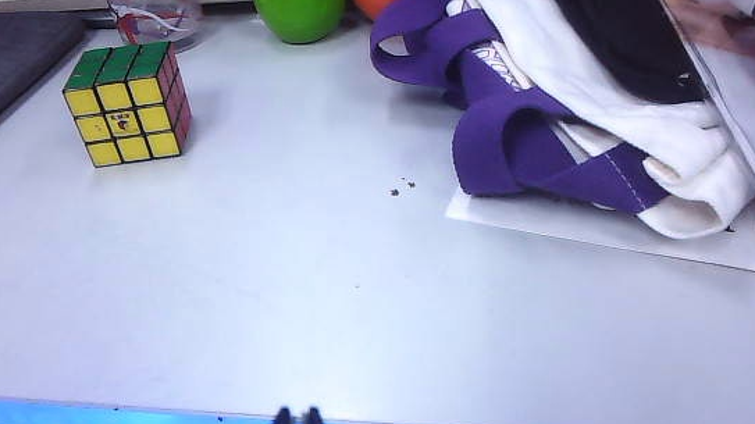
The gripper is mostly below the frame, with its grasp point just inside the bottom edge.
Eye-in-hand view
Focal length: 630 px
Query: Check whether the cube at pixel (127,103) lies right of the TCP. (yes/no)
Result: no
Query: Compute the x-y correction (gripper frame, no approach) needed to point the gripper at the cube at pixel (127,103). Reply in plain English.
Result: You'd move 5.4 inches left and 3.3 inches down.
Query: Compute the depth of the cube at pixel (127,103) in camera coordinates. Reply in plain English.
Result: Roughly 15.2 inches from the viewpoint.
